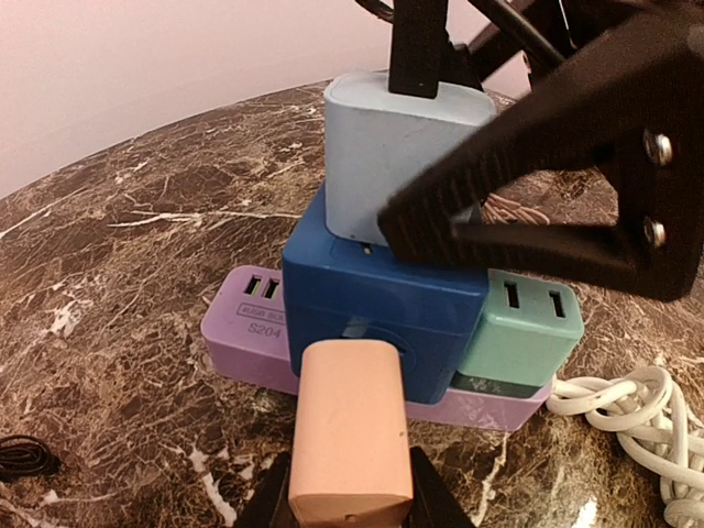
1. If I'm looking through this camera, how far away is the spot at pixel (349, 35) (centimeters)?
58 cm.
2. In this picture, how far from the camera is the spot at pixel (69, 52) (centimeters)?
30 cm.
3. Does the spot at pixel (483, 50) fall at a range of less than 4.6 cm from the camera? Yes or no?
No.
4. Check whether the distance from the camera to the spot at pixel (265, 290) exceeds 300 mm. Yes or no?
No.
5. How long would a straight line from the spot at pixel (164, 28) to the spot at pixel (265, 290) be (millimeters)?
404 mm.
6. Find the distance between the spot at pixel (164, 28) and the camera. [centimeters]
36 cm.
